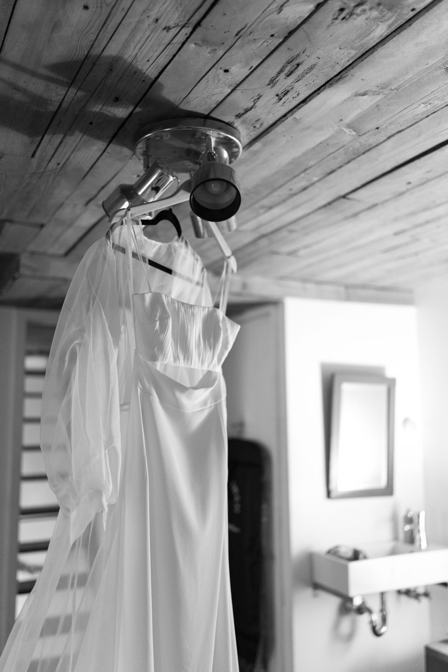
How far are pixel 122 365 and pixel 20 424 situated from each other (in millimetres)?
1555

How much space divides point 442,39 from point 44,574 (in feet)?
4.21

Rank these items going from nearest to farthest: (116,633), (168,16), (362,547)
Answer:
(168,16) < (116,633) < (362,547)

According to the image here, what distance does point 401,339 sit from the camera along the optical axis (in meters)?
3.06

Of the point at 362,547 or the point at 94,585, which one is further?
the point at 362,547

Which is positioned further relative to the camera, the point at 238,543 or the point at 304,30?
the point at 238,543

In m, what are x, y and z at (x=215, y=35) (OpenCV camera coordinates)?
(-0.02, -0.53, 1.02)

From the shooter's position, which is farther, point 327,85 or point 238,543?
point 238,543

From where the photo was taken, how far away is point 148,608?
4.00ft

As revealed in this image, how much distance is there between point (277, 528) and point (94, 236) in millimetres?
1561

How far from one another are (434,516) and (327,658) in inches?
34.0

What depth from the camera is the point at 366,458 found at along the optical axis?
2.80 m

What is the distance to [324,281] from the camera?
2908 mm

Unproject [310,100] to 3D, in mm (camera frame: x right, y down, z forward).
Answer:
(184, -498, 1233)

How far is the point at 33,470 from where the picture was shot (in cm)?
342

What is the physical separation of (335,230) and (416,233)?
1.03 feet

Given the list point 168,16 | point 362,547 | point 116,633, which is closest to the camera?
point 168,16

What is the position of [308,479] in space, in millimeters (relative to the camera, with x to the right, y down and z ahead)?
(392, 663, 2691)

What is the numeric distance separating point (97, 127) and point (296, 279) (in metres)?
1.65

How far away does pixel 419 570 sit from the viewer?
2.57m

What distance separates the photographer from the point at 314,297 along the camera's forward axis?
2.92m

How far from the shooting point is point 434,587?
9.47ft

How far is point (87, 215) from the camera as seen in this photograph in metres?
1.90
